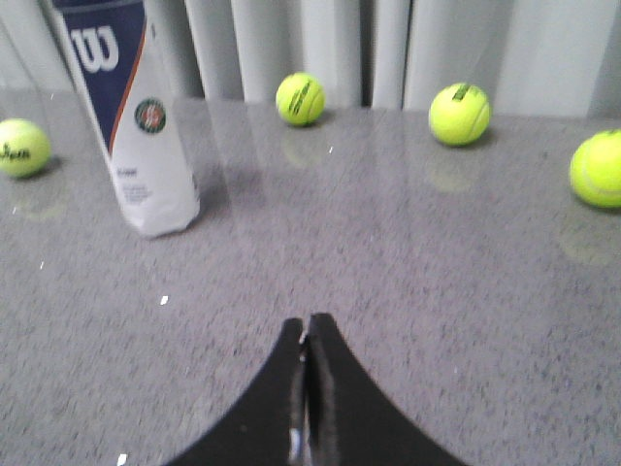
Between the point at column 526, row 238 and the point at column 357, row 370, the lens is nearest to the point at column 357, row 370.
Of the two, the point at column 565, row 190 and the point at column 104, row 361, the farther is the point at column 565, row 190.
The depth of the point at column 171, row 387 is 32.0 cm.
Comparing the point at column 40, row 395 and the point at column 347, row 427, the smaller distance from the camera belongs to the point at column 347, row 427.
